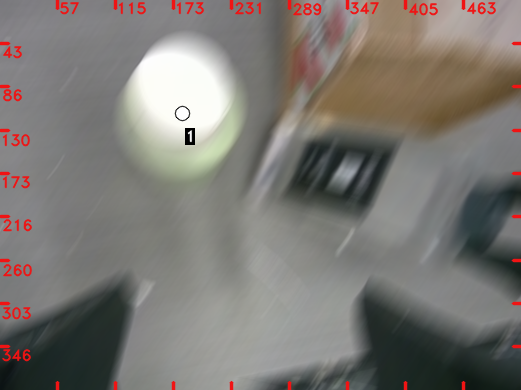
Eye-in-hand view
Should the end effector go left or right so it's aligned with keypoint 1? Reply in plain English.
In the photo, keypoint 1 is found to the left of the gripper.

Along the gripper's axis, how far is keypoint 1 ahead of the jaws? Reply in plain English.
The forward distance from the fingertips along the approach axis to keypoint 1 is 91 mm.

